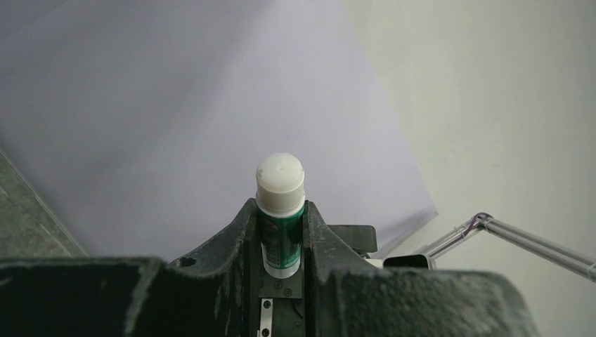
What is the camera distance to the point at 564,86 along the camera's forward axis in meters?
0.989

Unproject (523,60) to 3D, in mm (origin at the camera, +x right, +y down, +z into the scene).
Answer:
(717, -351, 952)

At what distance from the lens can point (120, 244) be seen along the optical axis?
2.573 ft

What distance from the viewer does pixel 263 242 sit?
0.342 ft

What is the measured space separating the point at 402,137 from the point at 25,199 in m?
0.962

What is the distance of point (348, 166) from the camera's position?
0.874 metres

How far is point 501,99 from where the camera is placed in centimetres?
96.6

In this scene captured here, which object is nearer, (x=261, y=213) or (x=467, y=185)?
(x=261, y=213)

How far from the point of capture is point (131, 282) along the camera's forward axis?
0.106ft

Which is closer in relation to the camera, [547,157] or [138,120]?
[138,120]

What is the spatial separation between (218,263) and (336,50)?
2.706 feet

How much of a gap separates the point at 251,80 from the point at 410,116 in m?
0.490

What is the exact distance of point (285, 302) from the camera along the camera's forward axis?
0.810 ft

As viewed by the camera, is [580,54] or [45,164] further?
[580,54]

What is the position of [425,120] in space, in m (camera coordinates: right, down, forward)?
(0.397, -0.155, 0.936)

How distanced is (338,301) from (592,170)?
1.463 meters

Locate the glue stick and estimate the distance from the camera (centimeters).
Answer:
(280,179), 10.8 centimeters

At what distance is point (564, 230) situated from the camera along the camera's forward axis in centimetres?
109.4
